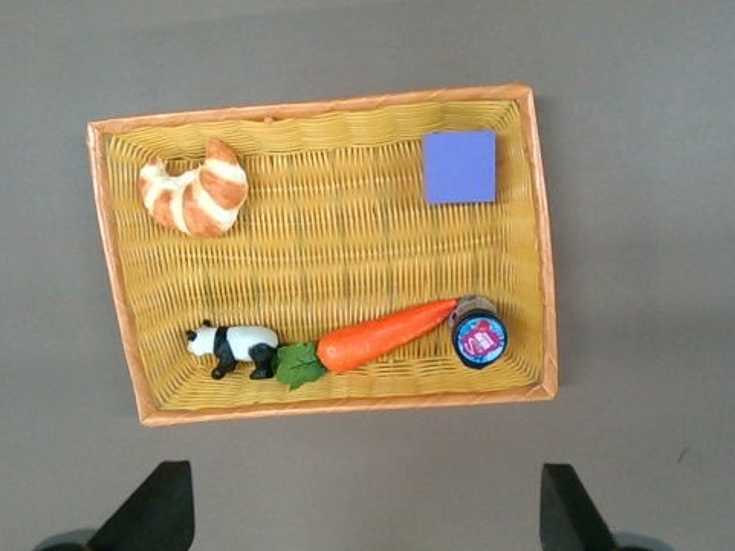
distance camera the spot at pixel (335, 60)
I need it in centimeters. It's about 56.7 cm away.
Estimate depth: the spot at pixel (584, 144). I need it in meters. Its depth is about 0.559 m.
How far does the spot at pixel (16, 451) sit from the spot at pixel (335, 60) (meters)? It comes to 0.531 m.
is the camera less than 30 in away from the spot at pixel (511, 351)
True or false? True
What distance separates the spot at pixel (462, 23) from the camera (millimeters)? About 553 mm.
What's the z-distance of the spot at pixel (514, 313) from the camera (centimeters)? The depth is 56.4 cm.
